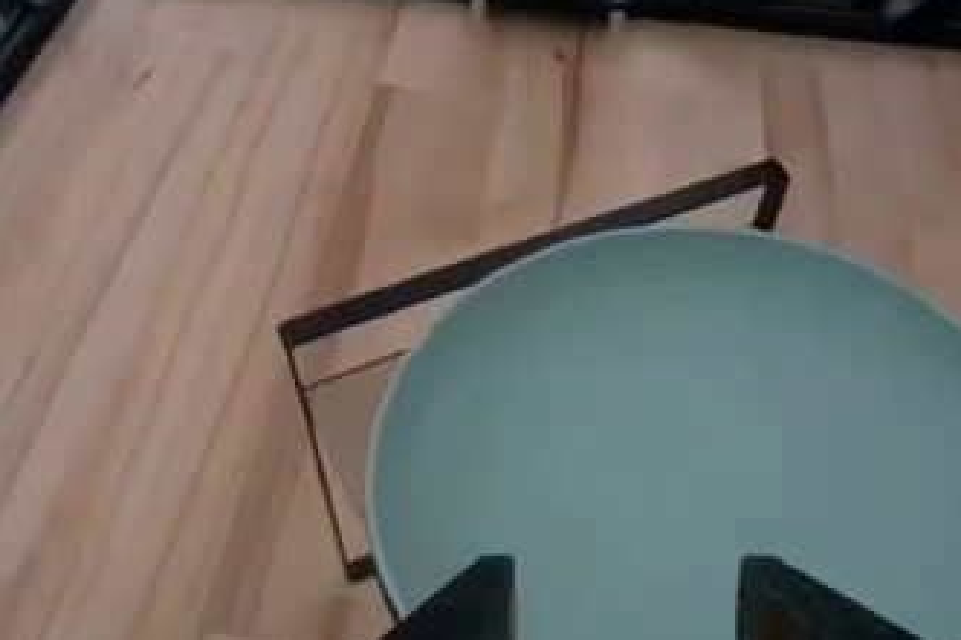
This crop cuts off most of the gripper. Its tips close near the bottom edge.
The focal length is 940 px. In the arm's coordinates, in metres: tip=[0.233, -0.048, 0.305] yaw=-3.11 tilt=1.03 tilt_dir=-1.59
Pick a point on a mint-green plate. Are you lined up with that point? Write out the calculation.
Mint-green plate: at (687, 403)
Where the gripper would land if lowered straight down: below the image
Offset right in the image ≈ 0.042 m
Offset up in the image ≈ 0.150 m
Image right, in the arm's axes = (cos(yaw), sin(yaw)) = (cos(-3.11), sin(-3.11)) = (-1.000, -0.032)
Image up, in the arm's axes = (-sin(yaw), cos(yaw)) = (0.032, -1.000)
Move = offset right · image right + offset up · image up = 0.042 · (-1.000, -0.032) + 0.150 · (0.032, -1.000) = (-0.037, -0.151) m
Goal = tip + move = (0.233, -0.048) + (-0.037, -0.151) = (0.196, -0.199) m
Length of the move = √((-0.037)² + (-0.151)²) = 0.155 m
Lined up (within 0.02 m)? 0.155 ≥ 0.02, so no
